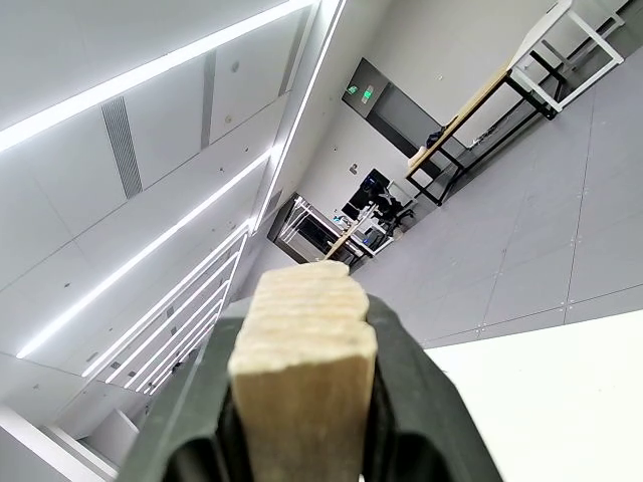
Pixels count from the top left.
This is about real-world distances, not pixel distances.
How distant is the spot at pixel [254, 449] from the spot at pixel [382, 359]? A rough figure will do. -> Approximately 32mm.
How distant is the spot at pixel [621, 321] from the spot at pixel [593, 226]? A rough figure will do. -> Approximately 1337mm.
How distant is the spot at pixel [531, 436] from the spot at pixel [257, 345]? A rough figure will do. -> Approximately 383mm.
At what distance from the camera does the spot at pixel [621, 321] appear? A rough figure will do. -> Approximately 313mm.
